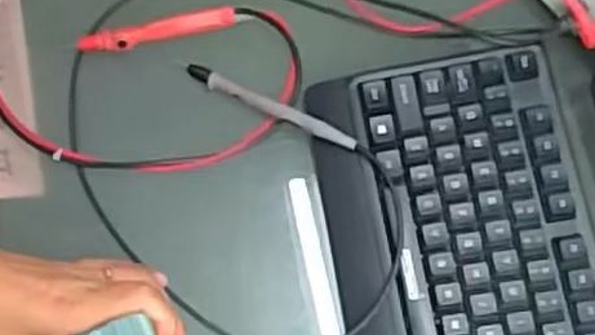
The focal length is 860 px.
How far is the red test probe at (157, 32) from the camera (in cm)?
61.1
